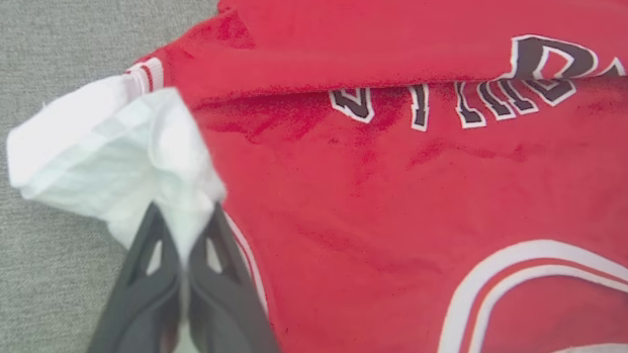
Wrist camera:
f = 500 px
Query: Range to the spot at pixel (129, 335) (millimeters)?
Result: 67mm
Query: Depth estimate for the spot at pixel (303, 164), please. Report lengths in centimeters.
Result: 21.5cm
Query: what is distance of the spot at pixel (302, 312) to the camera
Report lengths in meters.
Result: 0.185m
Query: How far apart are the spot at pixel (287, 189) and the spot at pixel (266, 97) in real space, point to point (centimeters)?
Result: 4.4cm
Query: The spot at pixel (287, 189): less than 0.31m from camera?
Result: Yes
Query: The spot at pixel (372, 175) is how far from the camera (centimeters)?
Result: 22.6cm
